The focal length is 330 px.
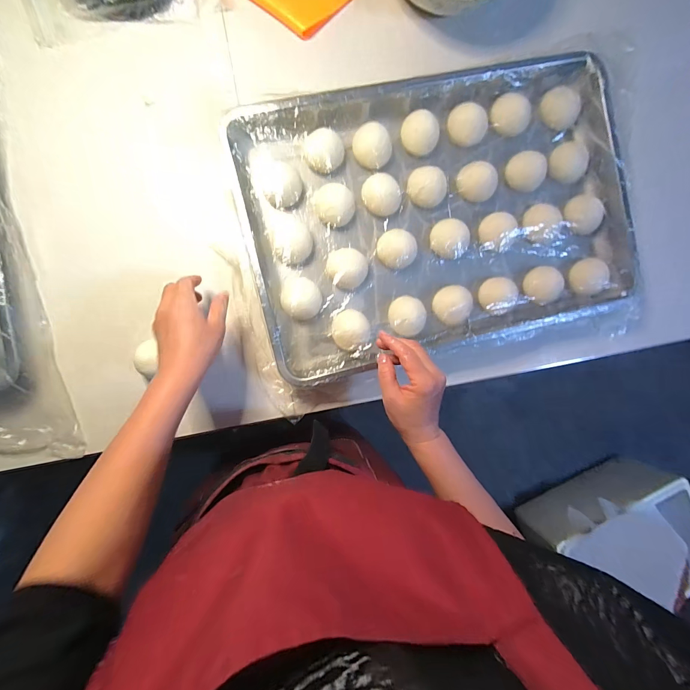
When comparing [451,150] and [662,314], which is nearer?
[451,150]

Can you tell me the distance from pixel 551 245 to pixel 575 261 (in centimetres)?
6.8

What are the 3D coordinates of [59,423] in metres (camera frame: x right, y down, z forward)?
(-0.419, 0.115, 0.488)

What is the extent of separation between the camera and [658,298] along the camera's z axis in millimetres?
667

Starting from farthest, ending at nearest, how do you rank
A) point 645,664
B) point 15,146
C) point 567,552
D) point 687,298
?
point 567,552, point 687,298, point 15,146, point 645,664

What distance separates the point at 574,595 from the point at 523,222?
0.52m

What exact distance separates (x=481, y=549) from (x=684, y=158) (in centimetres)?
77.1

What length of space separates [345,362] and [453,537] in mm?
284

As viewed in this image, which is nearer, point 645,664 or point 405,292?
point 645,664

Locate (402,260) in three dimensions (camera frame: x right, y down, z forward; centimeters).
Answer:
(8.8, -12.9, 50.8)

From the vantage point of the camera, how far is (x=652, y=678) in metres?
0.17

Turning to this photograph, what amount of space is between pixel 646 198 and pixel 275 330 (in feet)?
2.47

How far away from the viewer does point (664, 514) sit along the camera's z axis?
1321 millimetres

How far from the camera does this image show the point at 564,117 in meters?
0.52

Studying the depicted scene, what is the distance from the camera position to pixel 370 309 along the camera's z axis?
532 millimetres

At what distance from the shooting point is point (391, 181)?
493mm

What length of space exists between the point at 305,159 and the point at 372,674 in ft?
1.74

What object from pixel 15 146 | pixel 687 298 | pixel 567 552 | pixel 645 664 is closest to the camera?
pixel 645 664

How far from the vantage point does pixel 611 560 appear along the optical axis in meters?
1.32

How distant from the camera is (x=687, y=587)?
4.494ft

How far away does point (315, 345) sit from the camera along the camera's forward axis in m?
0.52

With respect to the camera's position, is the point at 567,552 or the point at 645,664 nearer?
the point at 645,664

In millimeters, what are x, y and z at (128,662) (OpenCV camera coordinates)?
(-120, 175, 184)
